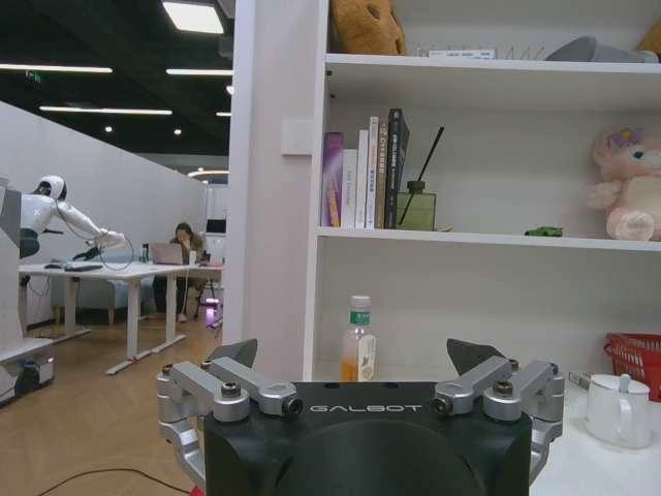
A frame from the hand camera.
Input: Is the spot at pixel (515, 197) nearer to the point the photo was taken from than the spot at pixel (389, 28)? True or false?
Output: False.
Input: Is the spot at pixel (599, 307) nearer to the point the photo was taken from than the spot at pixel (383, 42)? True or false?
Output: False.
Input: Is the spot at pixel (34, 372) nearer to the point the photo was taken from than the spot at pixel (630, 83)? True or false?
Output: False.
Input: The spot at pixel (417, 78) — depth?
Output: The spot at pixel (417, 78) sits about 85.1 cm away.
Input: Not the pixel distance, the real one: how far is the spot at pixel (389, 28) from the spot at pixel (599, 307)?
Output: 84.1 cm or so.
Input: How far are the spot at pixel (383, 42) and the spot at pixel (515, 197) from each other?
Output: Best guess: 50.2 cm.
